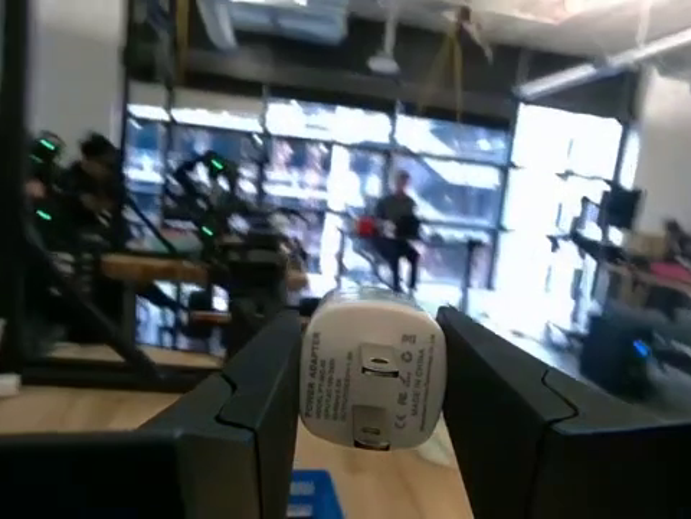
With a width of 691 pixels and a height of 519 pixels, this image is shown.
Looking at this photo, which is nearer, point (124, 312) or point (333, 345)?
point (333, 345)

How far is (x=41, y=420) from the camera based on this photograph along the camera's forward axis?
2.060 ft

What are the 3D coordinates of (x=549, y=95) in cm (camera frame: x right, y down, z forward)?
(195.7, -157.4, 454.8)

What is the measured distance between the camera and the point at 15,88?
2.131 ft

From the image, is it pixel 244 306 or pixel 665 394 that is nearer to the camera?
pixel 244 306

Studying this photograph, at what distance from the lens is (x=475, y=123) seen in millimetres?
4508

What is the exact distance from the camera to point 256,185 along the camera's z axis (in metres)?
4.312

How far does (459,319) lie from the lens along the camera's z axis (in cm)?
9.9

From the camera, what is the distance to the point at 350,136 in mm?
4388

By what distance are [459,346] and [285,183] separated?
4367mm

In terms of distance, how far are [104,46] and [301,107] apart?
1.654 meters

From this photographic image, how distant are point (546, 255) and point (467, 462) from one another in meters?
5.087

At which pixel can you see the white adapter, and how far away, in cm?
(375, 369), 9.7 cm

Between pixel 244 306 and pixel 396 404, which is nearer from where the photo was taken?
pixel 396 404

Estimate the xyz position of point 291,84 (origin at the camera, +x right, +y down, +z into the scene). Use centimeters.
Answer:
(-49.1, -158.3, 422.1)

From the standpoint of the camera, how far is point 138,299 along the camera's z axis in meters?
1.748

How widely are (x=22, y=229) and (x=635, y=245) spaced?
12.901 feet

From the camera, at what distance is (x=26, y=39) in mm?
645
